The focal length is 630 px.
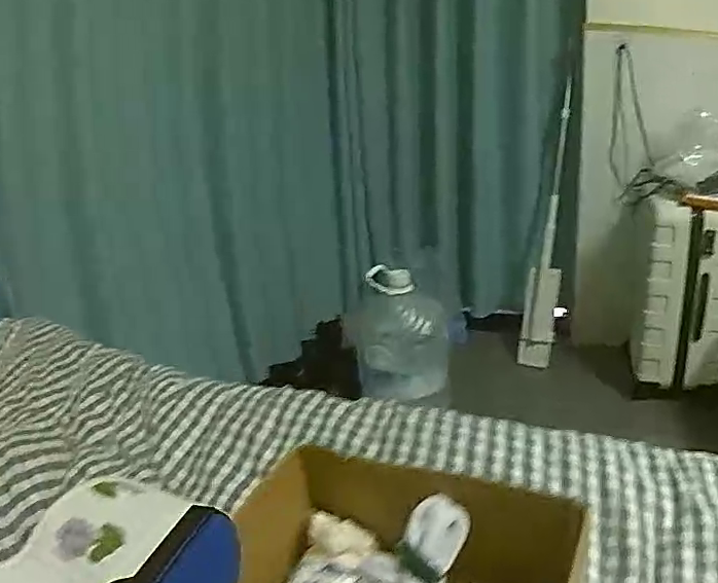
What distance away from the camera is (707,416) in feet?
5.579

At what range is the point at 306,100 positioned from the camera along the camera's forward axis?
7.111 ft

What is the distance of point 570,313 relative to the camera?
2245 millimetres

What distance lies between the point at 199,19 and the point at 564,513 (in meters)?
1.610

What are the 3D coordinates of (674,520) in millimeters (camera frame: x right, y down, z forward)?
(266, 200, 472)

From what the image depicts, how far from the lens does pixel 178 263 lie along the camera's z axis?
1.655 meters

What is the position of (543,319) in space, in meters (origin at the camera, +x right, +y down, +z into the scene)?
(0.642, 0.096, 2.147)

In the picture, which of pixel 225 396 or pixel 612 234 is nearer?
pixel 225 396

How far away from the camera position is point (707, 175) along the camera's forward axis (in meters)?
1.593

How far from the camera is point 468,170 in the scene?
227.3 centimetres

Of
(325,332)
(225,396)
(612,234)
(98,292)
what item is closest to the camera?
(225,396)

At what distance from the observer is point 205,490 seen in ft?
1.955

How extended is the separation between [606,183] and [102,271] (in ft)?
5.291

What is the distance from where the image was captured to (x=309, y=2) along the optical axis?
6.871ft

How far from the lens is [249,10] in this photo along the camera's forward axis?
1794 mm

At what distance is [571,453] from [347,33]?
2.002 meters

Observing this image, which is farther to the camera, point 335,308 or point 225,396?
point 335,308

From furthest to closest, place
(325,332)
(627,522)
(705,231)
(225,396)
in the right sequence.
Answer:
(325,332)
(705,231)
(225,396)
(627,522)

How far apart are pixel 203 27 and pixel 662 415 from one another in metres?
1.767

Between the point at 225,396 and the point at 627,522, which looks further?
the point at 225,396

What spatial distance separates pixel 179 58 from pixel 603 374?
1648mm

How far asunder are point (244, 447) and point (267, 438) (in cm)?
2.8

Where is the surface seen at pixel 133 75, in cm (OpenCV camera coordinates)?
(-56.8, -51.6, 141.5)
